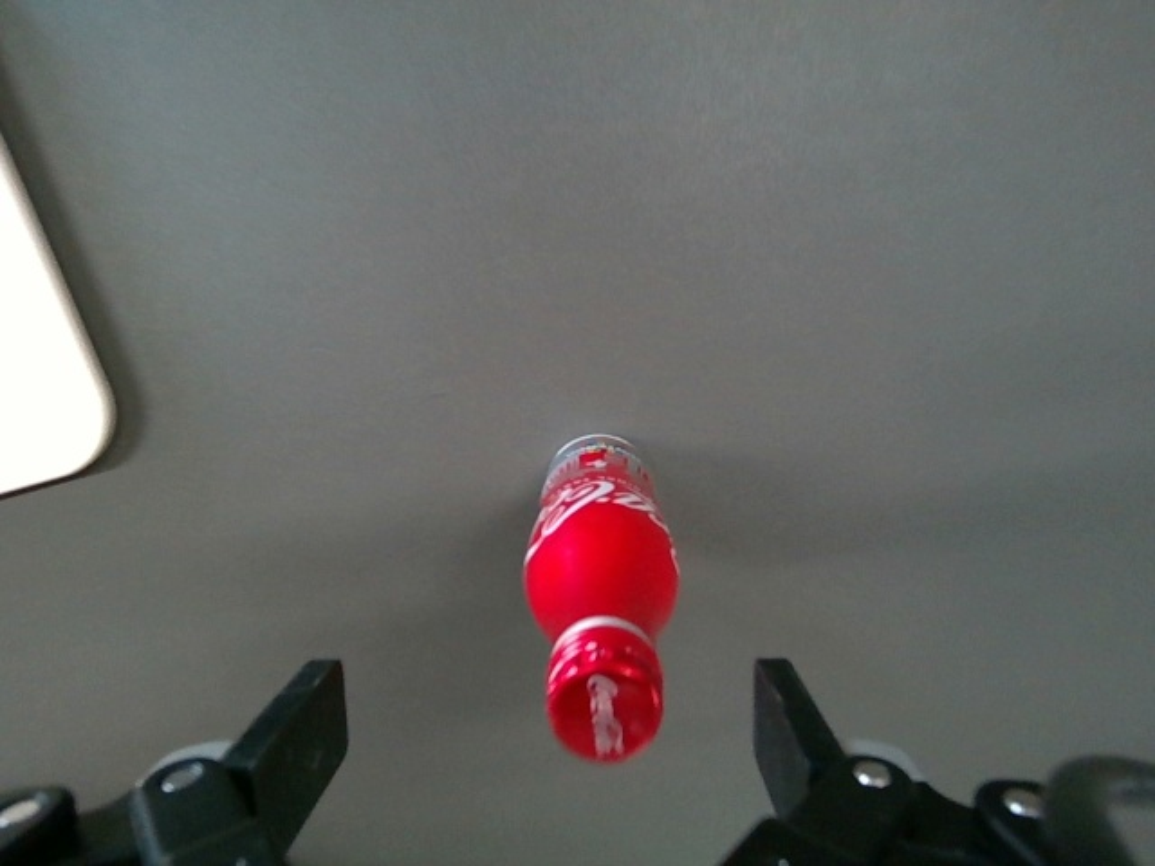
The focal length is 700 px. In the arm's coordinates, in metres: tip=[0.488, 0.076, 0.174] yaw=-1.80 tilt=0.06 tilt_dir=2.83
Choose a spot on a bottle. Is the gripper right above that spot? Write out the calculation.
Bottle: at (605, 574)
Going straight down, the gripper lands at: (543, 659)
Offset right in the picture ~ 0.014 m
Offset up in the picture ~ 0.009 m
Picture right, in the arm's axes = (cos(yaw), sin(yaw)) = (cos(-1.80), sin(-1.80)) = (-0.227, -0.974)
Picture up, in the arm's axes = (-sin(yaw), cos(yaw)) = (0.974, -0.227)
Move = offset right * picture right + offset up * picture up = 0.014 * (-0.227, -0.974) + 0.009 * (0.974, -0.227) = (0.006, -0.016) m
Target = tip + move = (0.488, 0.076) + (0.006, -0.016) = (0.494, 0.060) m
Distance to move = sqrt(0.006**2 + (-0.016)**2) = 0.017 m
Lined up (within 0.02 m)? 0.017 < 0.02, so yes
